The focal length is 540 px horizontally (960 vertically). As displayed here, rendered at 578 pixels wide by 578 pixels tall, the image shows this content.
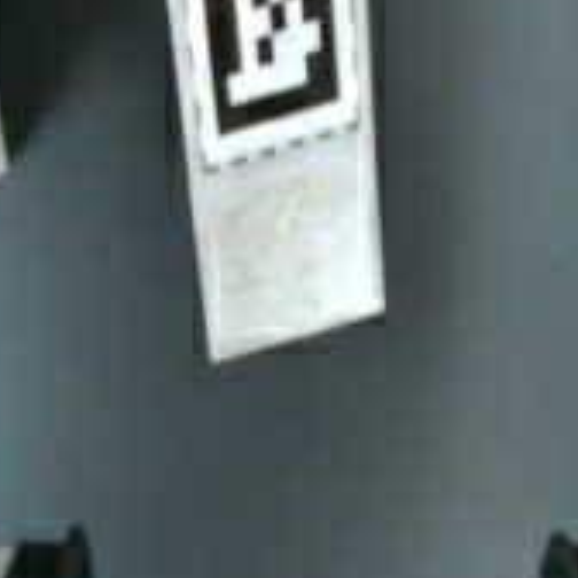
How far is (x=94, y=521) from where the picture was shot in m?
0.130

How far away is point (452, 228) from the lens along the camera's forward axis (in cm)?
12.5

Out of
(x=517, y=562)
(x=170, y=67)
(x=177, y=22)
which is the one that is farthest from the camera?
(x=517, y=562)

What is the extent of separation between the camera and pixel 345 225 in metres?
0.091

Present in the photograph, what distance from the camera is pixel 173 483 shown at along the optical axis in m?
0.130

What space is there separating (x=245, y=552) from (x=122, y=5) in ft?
0.252

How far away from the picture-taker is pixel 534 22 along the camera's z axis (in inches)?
4.68

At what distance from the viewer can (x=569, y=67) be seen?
12.1cm

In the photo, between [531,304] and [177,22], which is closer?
[177,22]

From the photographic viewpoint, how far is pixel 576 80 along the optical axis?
0.399ft

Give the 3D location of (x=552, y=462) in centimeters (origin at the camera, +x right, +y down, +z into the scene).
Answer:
(6.5, 2.4, 13.6)

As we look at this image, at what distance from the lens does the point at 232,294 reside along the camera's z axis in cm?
9.1

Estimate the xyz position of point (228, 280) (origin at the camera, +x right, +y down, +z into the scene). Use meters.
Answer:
(-0.010, -0.001, 0.091)

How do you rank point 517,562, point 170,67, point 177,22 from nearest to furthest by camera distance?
point 177,22, point 170,67, point 517,562

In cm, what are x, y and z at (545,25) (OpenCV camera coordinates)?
(5.5, -3.2, 11.9)

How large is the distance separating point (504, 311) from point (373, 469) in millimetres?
37

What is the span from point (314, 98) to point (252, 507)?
0.067 meters

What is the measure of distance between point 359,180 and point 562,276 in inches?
2.60

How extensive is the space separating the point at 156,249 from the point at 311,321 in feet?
0.145

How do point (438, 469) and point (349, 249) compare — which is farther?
point (438, 469)

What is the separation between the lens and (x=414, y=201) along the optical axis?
0.123 meters

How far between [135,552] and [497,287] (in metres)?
0.093

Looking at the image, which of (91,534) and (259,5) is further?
(91,534)
